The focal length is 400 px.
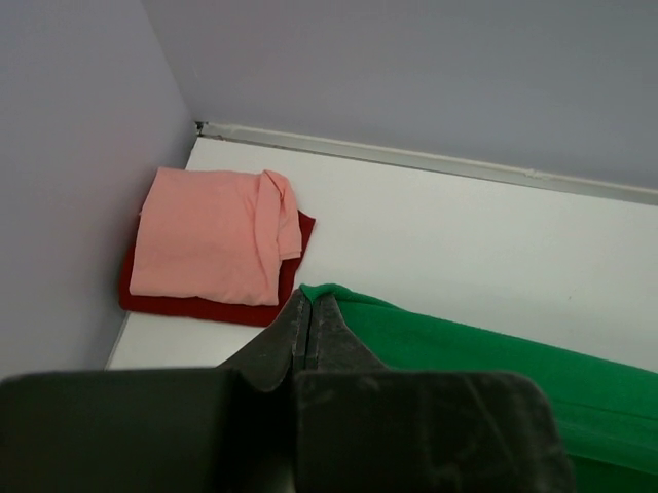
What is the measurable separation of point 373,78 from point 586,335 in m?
0.485

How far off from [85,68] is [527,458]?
57.7cm

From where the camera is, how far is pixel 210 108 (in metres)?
0.713

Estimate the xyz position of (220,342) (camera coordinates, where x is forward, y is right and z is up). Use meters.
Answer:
(0.569, -0.158, -0.128)

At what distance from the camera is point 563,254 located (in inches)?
24.83

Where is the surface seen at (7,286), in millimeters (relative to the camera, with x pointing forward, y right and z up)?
(411, -335, -35)

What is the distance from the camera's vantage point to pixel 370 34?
0.523 m

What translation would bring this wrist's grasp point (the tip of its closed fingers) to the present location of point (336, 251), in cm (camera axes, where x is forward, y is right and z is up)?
(48.0, 1.3, 1.8)

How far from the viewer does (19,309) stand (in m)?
0.429

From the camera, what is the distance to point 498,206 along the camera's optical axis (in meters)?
0.666

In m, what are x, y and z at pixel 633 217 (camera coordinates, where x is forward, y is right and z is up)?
(0.660, 0.501, 0.058)

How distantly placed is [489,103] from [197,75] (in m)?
0.458

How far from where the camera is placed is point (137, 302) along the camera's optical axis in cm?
56.1

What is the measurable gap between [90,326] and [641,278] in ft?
2.677

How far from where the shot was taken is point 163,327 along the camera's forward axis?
0.577 m

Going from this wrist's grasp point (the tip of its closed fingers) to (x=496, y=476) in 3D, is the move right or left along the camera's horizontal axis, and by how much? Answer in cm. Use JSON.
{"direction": "right", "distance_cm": 1.8}

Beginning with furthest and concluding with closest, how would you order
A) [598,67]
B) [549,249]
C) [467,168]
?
[467,168] → [549,249] → [598,67]

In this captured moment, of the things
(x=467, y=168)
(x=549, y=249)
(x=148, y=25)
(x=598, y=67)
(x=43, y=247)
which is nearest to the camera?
(x=43, y=247)

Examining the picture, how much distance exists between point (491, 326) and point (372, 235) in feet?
0.729

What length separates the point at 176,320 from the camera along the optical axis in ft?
1.907

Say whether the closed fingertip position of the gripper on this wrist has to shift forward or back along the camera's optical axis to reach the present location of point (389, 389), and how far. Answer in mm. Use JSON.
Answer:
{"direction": "back", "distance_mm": 116}

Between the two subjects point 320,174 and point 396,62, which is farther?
point 320,174

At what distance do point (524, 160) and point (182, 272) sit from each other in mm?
583

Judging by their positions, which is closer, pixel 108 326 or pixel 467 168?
pixel 108 326

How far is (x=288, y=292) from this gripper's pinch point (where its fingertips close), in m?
0.444

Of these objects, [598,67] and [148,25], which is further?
[148,25]

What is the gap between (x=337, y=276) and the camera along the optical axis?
611 mm
